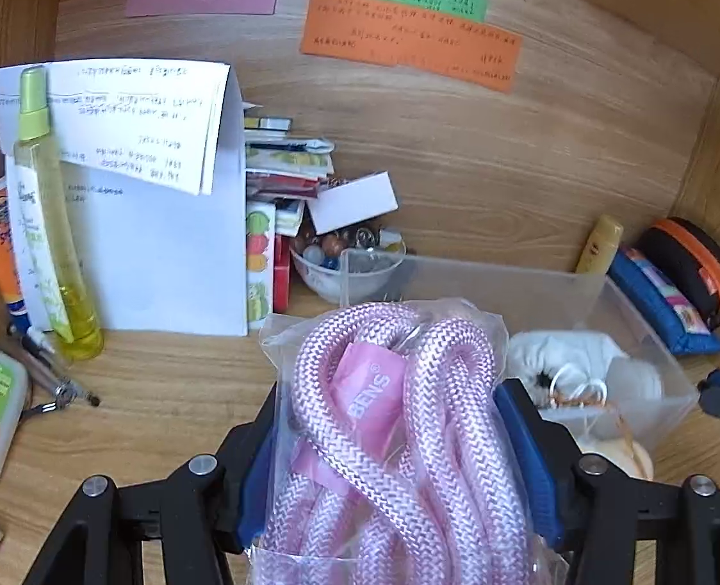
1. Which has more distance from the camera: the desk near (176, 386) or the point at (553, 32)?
I think the point at (553, 32).
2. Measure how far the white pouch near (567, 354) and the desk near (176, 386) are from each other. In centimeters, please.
It's about 28.1 centimeters.
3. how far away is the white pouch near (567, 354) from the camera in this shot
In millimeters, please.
Depth: 245 millimeters.
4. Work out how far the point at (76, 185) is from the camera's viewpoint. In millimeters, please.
The depth is 225 millimeters.
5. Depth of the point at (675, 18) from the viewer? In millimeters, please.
Close to 229 millimeters.
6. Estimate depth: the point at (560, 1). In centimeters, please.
Estimated at 27.7 centimeters.
